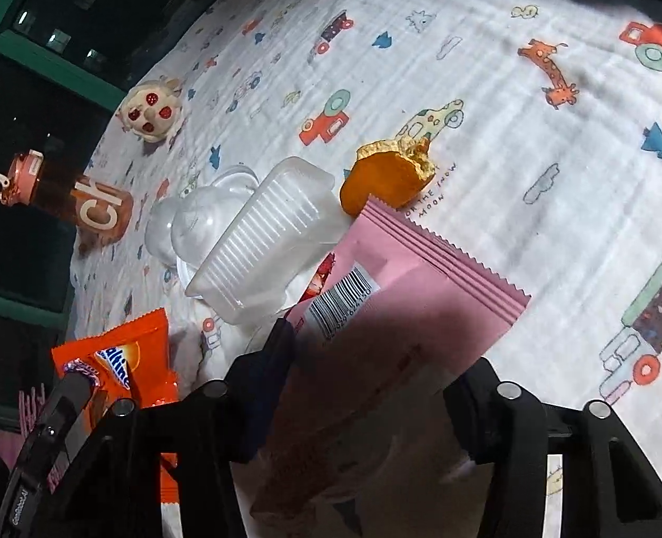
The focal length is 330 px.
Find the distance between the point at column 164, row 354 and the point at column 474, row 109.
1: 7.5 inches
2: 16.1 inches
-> 1
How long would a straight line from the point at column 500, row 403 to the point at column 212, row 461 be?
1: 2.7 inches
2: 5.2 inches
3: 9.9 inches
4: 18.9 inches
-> 1
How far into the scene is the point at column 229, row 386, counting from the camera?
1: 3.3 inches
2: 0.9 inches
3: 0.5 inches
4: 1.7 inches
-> 1
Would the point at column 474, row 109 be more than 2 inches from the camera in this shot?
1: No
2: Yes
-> 2
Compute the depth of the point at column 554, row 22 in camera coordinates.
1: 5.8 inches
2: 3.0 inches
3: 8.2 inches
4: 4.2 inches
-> 4
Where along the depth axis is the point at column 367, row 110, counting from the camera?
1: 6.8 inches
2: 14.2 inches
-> 1
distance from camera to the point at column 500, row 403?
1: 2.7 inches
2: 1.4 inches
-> 1
